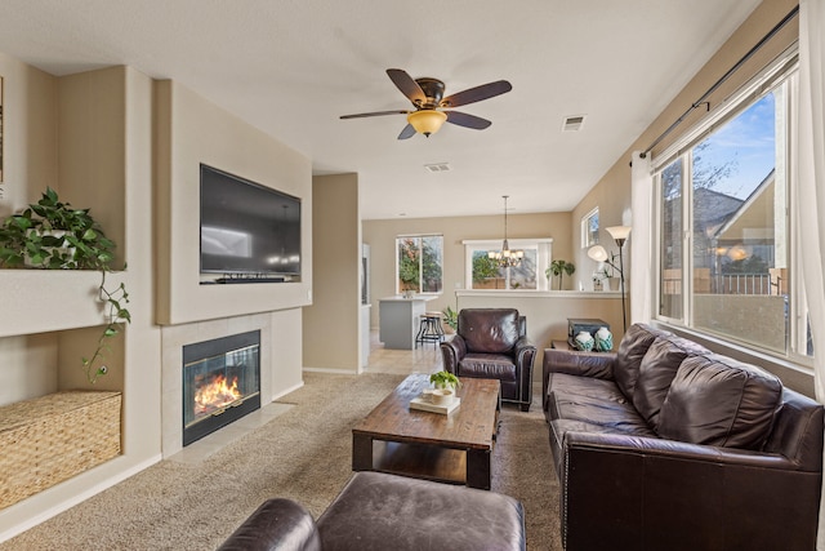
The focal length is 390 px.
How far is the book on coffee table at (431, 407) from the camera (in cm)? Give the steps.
Edges: (408, 405), (460, 405)
Real size ≈ 34.1 cm
Size in pixels = 460 - 408 = 52 px
Depth = focal length * real size / size in pixels = 390 * 34.1 / 52 = 255.8 cm
